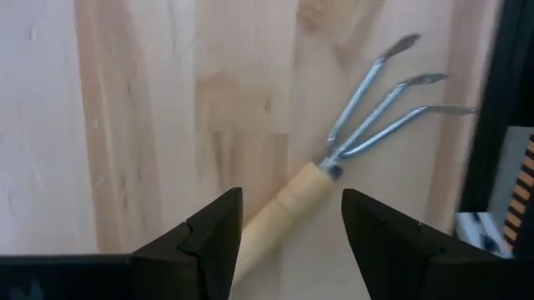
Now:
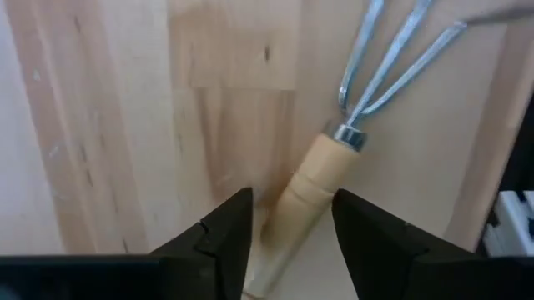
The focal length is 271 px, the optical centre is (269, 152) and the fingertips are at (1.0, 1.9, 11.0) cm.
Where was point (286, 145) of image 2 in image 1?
[281, 173]
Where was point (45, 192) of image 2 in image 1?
[89, 216]
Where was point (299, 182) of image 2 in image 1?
[286, 197]
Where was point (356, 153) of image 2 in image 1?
[333, 182]
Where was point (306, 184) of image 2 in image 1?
[291, 199]
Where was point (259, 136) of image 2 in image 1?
[261, 167]
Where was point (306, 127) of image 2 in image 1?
[296, 159]
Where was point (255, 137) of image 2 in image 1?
[257, 168]
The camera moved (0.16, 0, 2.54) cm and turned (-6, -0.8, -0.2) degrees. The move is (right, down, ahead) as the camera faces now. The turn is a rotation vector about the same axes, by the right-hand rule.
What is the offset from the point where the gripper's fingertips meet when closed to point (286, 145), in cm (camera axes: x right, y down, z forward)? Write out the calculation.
Match in image 1: (281, 173)
Lens distortion: small
Without the rotation = (281, 173) rotated by (6, 0.8, 0.2) degrees = (285, 145)
Parallax in x = 285 − 286 = -1 px, too small to triangulate
Estimated depth ≈ 9.3 cm
Right of the camera = (x − centre x) × depth / focal length = (286 − 269) × 9.3 / 271 = 0.6 cm
Down from the camera = (y − centre y) × depth / focal length = (145 − 152) × 9.3 / 271 = -0.2 cm
From the fingertips = (right, down, depth) − fingertips = (0.6, -0.2, 9.3) − (1.0, 1.9, 11.0) = (-0.4, -2.1, -1.7) cm
Would closing now pinch that exact spot? no
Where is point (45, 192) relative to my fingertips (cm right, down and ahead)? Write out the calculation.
Match in image 1: (89, 216)
Lens distortion: small
Without the rotation = (89, 216) rotated by (6, 0.8, 0.2) degrees = (98, 186)
Parallax in x = 98 − 45 = 53 px
Pixels from centre = 98 − 269 = -171 px
Depth = (focal length × move right − pixels from centre × move ahead) / parallax = (271 × 0.16 − (-171) × 2.54) / 53 = (43.36 − (-434.34)) / 53 = 477.7 / 53 = 9.0 cm
Right of the camera ≈ -7.6 cm
Down from the camera ≈ 1.4 cm
From the fingertips = (right, down, depth) − fingertips = (-7.6, 1.4, 9.0) − (1.0, 1.9, 11.0) = (-8.6, -0.5, -2.0) cm
Would closing now pinch that exact spot? no
